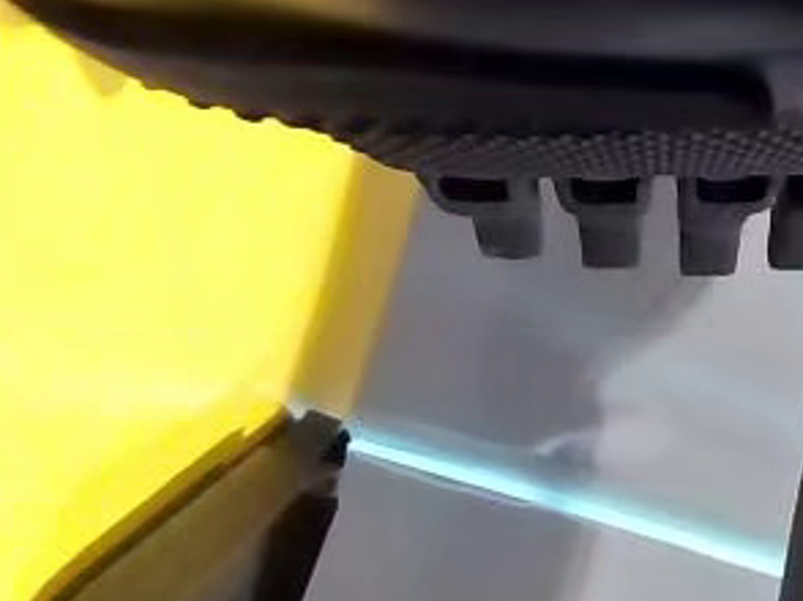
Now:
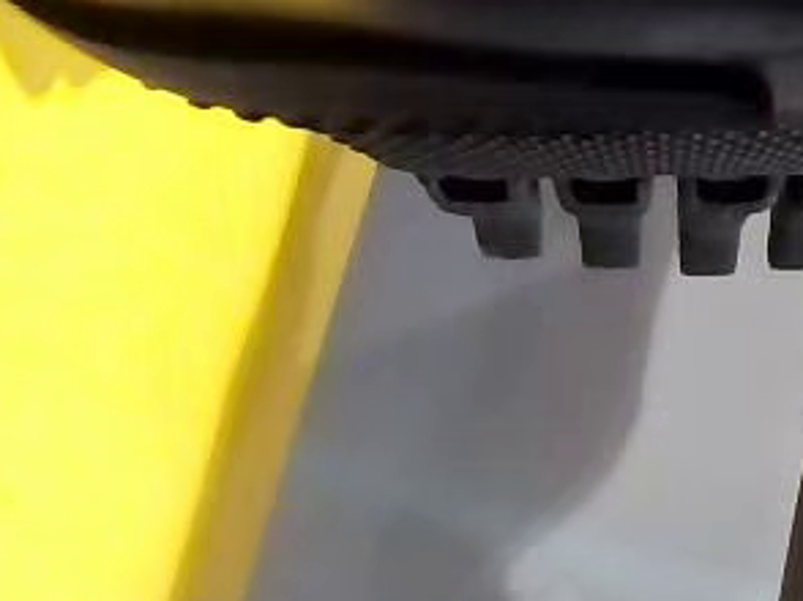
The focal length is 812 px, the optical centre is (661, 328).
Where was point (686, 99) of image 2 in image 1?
on the gripper
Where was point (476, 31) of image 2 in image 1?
on the gripper
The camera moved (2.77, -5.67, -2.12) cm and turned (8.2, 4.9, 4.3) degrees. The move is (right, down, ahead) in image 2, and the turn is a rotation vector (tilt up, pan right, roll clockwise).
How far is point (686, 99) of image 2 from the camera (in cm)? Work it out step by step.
Match in image 1: it moves with the camera, so can't triangulate
Depth by eye ≈ 6.2 cm
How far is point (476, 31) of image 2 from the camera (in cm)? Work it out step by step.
Match in image 1: it moves with the camera, so can't triangulate
Depth by eye ≈ 5.2 cm
